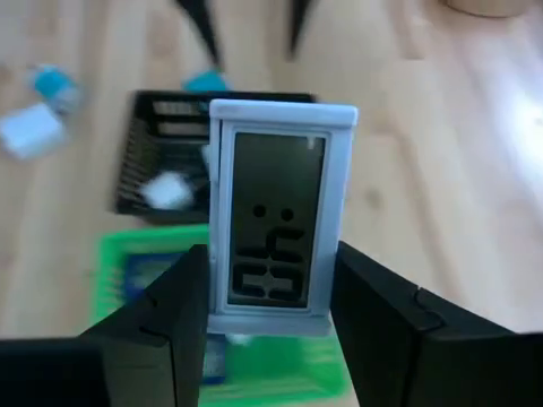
The depth of the spot at 455,50 is forty-two centimetres.
The depth of the small white digital clock at 279,221 is nine centimetres.
The depth of the spot at 41,93 is thirty-two centimetres.
The depth of the spot at 363,216 is thirty-three centimetres.
The depth of the spot at 333,192 is nine centimetres.
The depth of the spot at 516,176 is thirty-six centimetres.
The camera depth at the spot at 396,222 is thirty-three centimetres.
